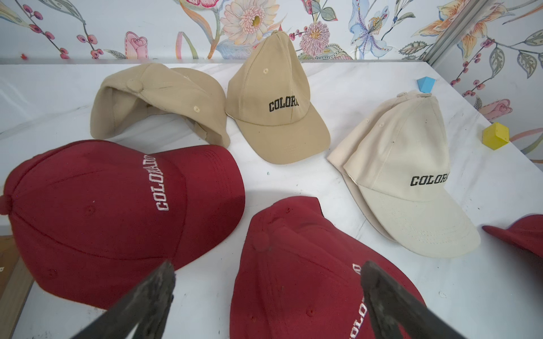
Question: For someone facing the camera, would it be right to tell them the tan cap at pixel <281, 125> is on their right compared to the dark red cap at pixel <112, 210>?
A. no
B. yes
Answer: A

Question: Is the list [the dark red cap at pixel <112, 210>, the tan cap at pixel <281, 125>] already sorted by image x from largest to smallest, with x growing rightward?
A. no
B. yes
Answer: A

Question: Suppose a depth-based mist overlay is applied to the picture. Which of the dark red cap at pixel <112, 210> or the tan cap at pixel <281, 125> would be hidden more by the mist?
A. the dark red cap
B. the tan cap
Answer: B

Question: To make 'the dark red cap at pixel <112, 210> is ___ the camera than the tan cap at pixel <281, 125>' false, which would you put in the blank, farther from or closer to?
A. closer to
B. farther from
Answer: B

